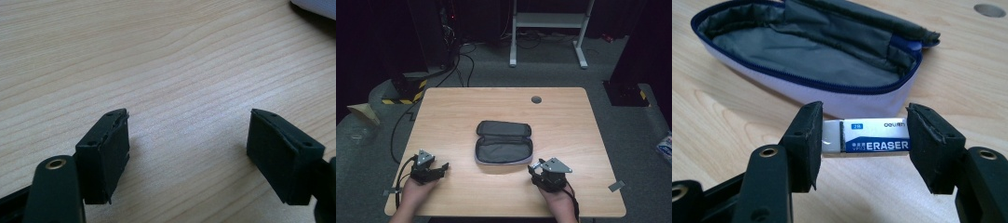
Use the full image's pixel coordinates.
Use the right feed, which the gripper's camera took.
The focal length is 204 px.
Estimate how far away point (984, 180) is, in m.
0.06
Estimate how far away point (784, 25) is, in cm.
26.7
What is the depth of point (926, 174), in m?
0.08
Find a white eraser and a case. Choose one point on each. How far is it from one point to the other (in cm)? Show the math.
White eraser: pixel (870, 136), depth: about 10.1 cm
Case: pixel (814, 45), depth: about 24.4 cm
Offset across the image: about 10.5 cm
Depth offset = 24.4 - 10.1 = 14.3 cm
Total distance = sqrt(offset across the image^2 + depth offset^2) = sqrt(10.5^2 + 14.3^2) = 17.7 cm
